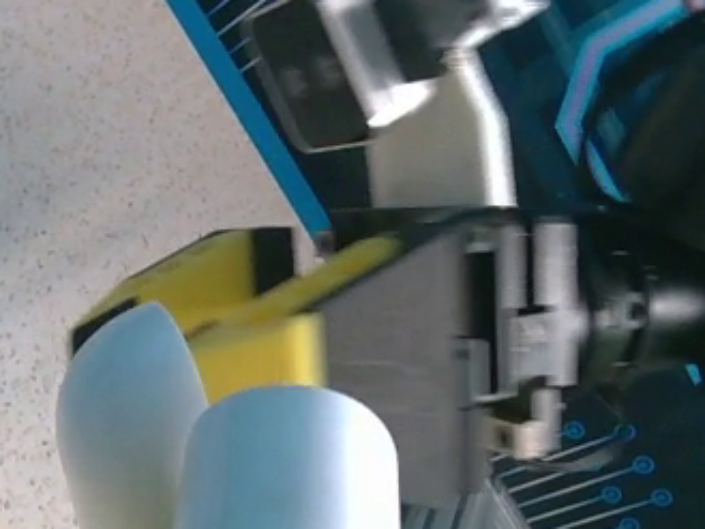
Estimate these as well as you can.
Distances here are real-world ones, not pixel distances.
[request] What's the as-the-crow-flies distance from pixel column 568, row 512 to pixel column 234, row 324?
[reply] About 689 mm.
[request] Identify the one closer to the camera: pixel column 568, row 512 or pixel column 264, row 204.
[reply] Pixel column 264, row 204, it seems.
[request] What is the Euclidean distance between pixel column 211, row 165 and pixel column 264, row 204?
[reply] My estimate is 62 mm.
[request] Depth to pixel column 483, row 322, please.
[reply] About 190 mm.
